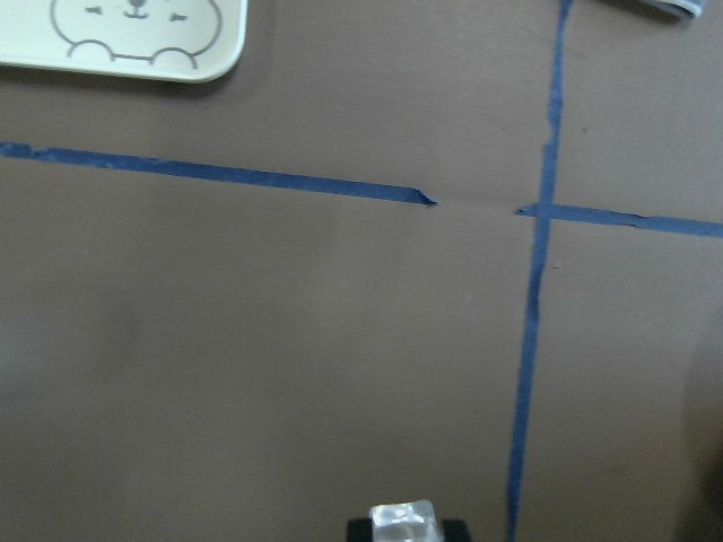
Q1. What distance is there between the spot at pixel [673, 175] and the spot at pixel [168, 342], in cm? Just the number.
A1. 36.1

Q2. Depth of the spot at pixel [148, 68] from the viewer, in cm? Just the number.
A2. 34.8

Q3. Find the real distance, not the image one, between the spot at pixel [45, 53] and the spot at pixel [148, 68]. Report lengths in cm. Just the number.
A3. 6.9

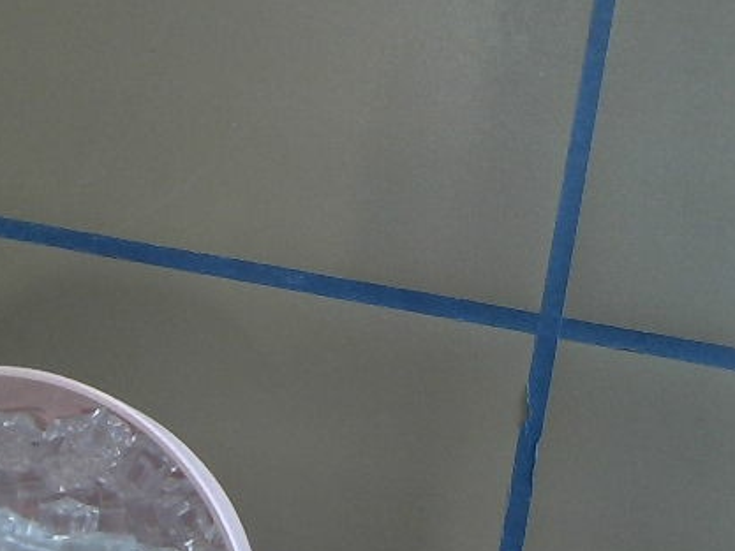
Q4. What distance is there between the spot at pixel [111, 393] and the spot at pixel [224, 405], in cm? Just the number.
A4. 5.5

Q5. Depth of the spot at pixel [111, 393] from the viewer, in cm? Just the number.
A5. 39.3

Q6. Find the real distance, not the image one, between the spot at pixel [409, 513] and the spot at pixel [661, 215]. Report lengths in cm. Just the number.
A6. 17.9

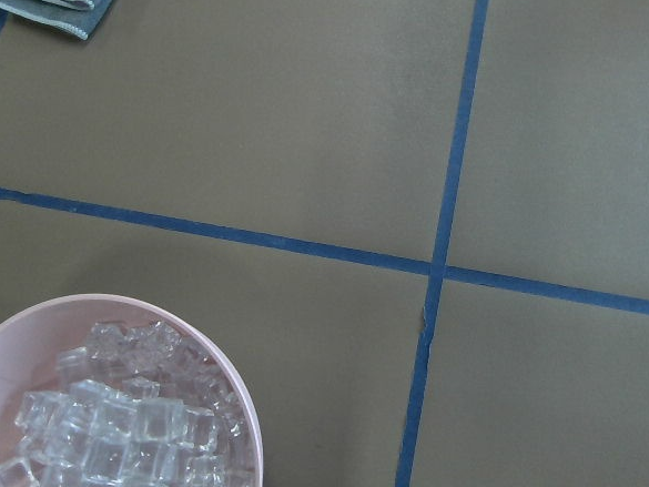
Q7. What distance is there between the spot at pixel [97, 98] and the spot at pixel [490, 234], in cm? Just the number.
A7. 33.5

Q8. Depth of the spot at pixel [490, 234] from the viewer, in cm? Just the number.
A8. 37.6

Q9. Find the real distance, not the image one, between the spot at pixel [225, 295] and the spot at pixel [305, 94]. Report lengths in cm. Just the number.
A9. 17.0

